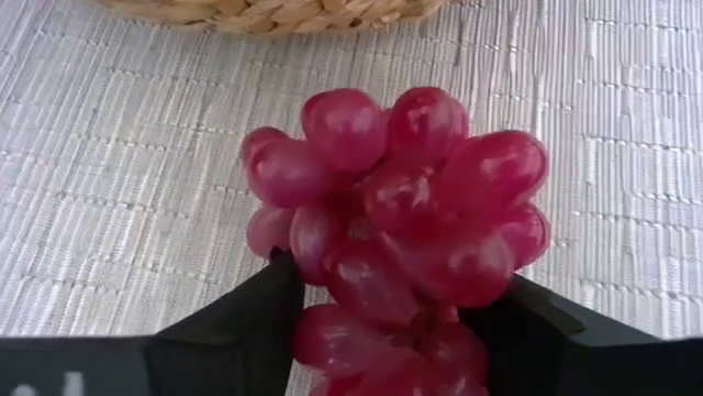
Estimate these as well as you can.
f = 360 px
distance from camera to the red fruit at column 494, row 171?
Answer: 8.0 centimetres
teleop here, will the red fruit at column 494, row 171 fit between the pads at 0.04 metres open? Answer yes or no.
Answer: yes
